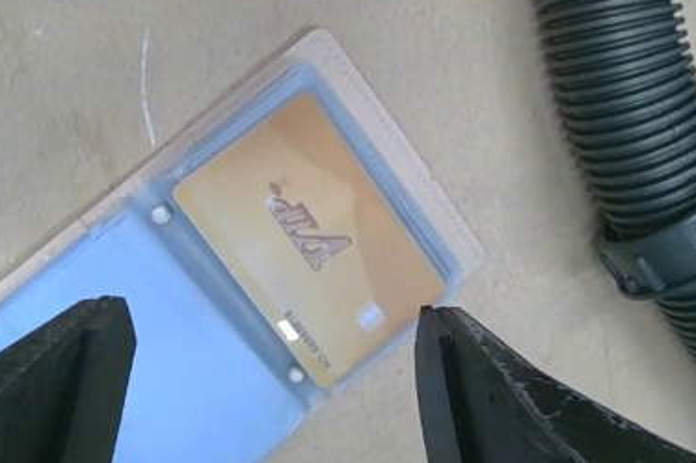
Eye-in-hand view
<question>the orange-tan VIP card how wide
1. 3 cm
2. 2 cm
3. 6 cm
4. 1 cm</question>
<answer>3</answer>
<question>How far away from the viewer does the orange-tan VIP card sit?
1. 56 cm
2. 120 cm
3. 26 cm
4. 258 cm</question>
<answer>3</answer>
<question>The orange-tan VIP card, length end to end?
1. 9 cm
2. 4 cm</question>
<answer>1</answer>
